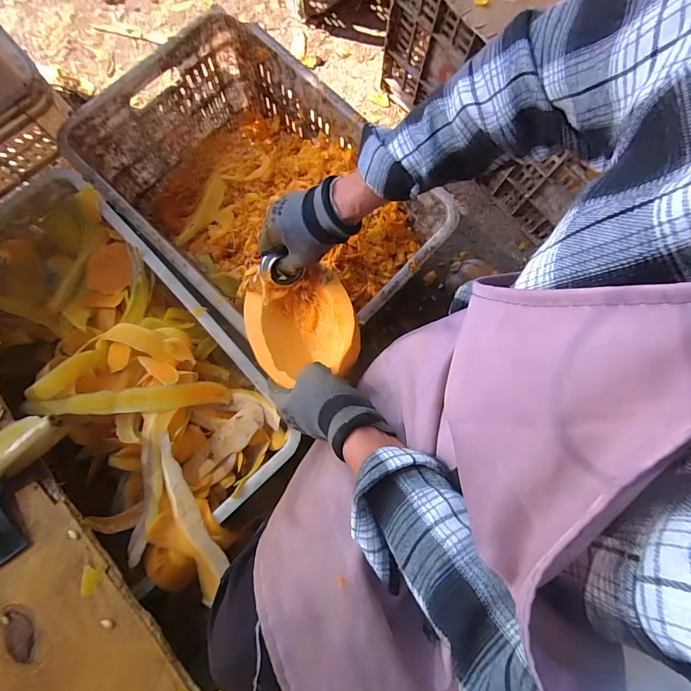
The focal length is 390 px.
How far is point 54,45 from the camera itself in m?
0.863

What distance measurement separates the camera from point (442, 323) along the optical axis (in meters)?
0.376

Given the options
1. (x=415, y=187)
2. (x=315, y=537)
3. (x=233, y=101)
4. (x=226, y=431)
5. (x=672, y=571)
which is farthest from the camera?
(x=233, y=101)

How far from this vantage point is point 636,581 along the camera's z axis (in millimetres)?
140

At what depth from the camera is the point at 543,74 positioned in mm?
268

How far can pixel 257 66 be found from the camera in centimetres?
65.5

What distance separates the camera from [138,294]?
0.540 meters

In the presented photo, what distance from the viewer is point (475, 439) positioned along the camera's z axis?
0.212 metres

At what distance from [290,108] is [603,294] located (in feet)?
2.257

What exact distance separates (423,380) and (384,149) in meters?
0.220

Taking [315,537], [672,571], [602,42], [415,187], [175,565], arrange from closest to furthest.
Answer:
[672,571], [602,42], [315,537], [415,187], [175,565]

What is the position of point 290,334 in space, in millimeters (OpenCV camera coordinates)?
(-72, -14, 511)

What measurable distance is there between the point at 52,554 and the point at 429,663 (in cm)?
38.3

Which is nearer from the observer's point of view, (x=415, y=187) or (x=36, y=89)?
(x=415, y=187)

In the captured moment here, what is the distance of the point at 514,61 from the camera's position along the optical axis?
28.2 centimetres

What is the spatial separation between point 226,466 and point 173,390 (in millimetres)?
123

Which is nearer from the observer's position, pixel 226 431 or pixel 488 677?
pixel 488 677

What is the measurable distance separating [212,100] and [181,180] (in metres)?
0.153

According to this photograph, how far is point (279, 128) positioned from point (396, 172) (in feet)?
1.523

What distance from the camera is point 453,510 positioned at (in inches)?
11.33

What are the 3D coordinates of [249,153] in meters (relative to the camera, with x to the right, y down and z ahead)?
(-0.168, -0.336, 0.686)

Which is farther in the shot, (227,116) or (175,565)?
(227,116)

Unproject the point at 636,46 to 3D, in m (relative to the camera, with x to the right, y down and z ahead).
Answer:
(0.146, -0.150, 0.196)
